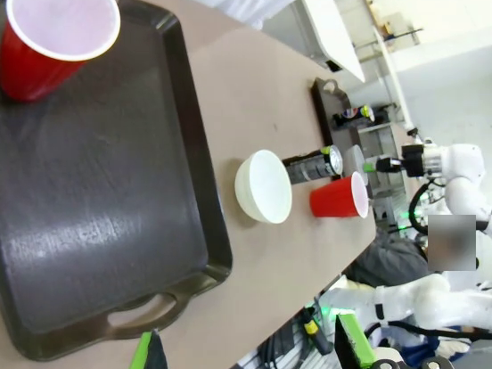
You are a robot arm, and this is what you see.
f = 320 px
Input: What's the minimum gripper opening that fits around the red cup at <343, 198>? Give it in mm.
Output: 75 mm.
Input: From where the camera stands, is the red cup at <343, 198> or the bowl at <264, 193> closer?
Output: The bowl.
